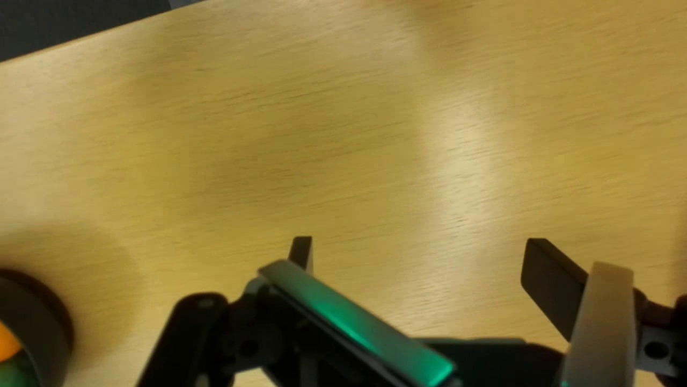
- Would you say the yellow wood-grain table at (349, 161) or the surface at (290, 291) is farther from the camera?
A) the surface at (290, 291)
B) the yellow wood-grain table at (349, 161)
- B
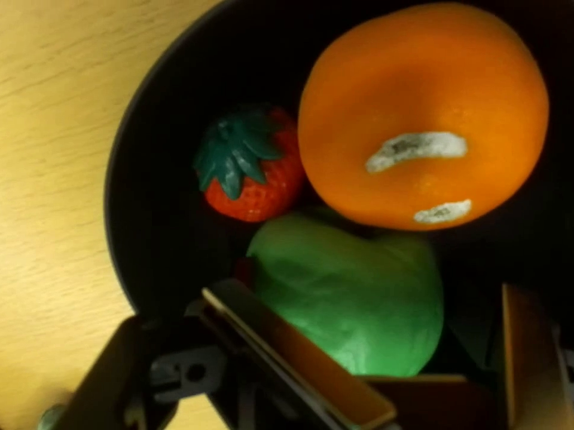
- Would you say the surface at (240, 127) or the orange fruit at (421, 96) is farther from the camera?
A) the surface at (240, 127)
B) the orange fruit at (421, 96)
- A
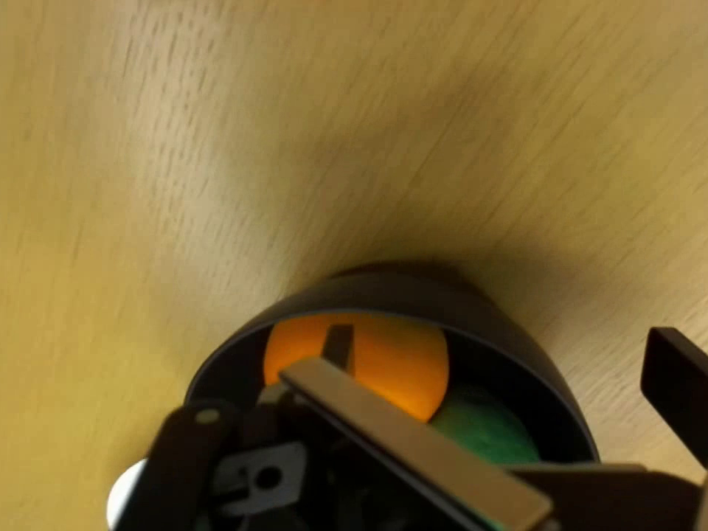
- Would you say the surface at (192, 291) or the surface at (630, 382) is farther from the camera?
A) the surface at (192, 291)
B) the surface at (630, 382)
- A
